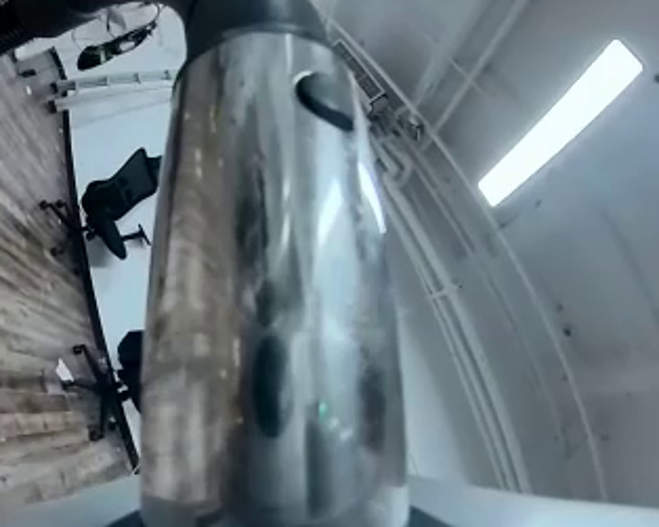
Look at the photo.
> Straight-line distance, the spot at (376, 9) to the spot at (9, 433) (meters)? Round it. Answer in a sentence.
My estimate is 4.2 metres.
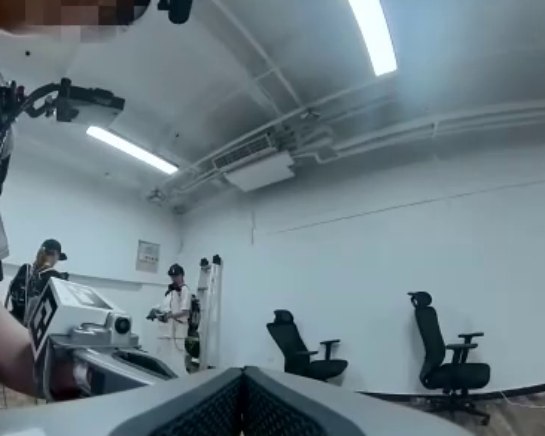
> Straight-line distance, the spot at (352, 194) to the spot at (334, 305) (meters)? Round it. Answer in a sentence.
My estimate is 1.3 metres.
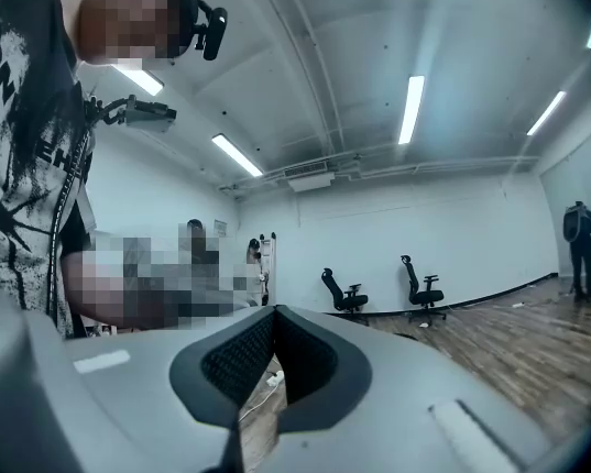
> Straight-line distance, the spot at (314, 164) to the spot at (387, 249) (meters)? Round it. Answer in a sentence.
My estimate is 2.1 metres.
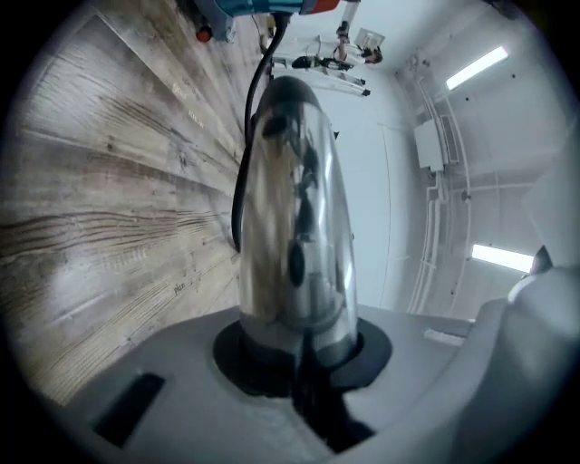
> Straight-line distance, the spot at (350, 132) to the spot at (381, 257) (meters)? Round it. Answer in a sentence.
My estimate is 2.2 metres.
